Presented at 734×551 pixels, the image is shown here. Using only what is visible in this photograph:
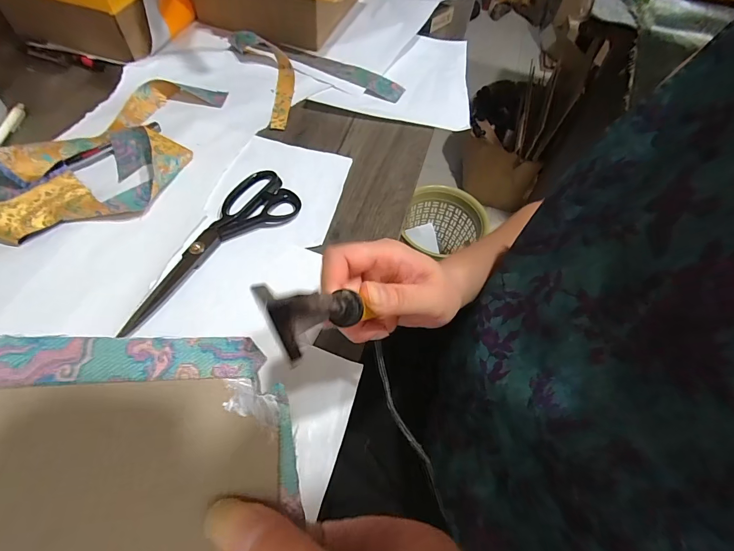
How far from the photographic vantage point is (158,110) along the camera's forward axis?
508mm

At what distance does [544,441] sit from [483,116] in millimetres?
1375

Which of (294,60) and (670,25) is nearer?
(294,60)

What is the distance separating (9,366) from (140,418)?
0.04m

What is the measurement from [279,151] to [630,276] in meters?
0.41

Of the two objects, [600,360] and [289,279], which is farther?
[289,279]

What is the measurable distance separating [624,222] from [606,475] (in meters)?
0.14

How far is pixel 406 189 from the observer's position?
0.47 m

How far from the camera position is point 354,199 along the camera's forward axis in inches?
17.83

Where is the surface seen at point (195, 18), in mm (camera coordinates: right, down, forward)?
(-283, -424, 620)

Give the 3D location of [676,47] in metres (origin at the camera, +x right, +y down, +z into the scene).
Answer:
(0.631, -0.464, 0.768)

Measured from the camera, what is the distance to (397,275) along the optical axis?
255 millimetres

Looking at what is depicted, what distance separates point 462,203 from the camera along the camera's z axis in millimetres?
1084

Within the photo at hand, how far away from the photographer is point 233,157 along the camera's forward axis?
1.561 feet

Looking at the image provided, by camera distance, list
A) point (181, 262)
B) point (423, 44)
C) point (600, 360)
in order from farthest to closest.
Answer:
1. point (423, 44)
2. point (181, 262)
3. point (600, 360)

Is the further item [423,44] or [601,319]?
[423,44]

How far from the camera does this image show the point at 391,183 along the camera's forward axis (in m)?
0.47

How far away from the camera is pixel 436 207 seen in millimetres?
1137

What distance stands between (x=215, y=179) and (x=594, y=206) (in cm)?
39.7

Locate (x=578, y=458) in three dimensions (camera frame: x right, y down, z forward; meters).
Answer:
(0.112, 0.096, 0.198)

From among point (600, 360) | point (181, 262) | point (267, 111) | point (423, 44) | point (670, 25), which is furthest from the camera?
point (670, 25)

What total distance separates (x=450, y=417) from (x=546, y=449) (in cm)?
12.8

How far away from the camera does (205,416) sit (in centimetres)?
13.0
